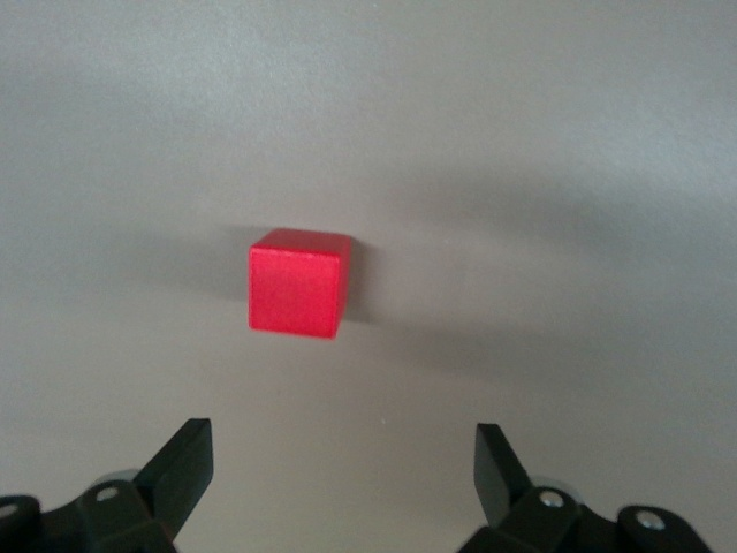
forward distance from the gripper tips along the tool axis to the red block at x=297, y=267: 7.5 cm
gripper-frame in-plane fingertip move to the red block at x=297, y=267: Left by 2.9 cm, up by 6.3 cm
